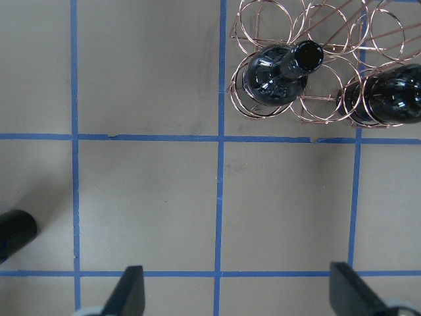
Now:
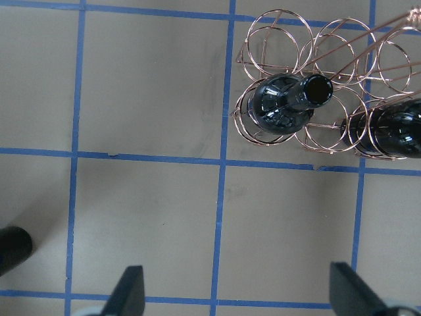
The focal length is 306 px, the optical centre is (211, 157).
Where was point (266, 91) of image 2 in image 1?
[260, 63]
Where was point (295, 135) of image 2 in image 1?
[290, 107]
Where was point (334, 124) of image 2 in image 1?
[330, 96]
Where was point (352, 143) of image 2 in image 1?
[347, 113]
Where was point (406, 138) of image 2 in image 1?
[399, 104]
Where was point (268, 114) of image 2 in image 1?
[263, 86]
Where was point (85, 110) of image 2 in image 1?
[82, 92]
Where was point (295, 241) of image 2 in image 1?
[295, 212]
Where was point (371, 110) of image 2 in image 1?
[365, 79]
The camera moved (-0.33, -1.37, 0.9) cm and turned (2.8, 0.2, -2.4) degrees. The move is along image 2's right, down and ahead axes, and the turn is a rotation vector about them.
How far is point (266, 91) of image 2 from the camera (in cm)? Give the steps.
Match in image 1: (260, 63)
Lens distortion: small
Without the rotation = (260, 63) rotated by (-2.8, -0.2, 2.4) degrees = (262, 81)
Shift in y = 81 - 91 = -10 px
Pixels from centre = 81 - 157 = -76 px
Depth = (focal length × move down - pixels from centre × move ahead) / shift = (306 × (-1.37) - (-76) × 0.9) / (-10) = (-419.22 - (-68.4)) / (-10) = -350.82 / (-10) = 35.1 cm
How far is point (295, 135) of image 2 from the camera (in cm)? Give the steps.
Match in image 1: (290, 107)
Lens distortion: small
Without the rotation = (290, 107) rotated by (-2.8, -0.2, 2.4) degrees = (290, 126)
Shift in y = 126 - 135 = -9 px, too small to triangulate
Estimated depth ≈ 50.3 cm
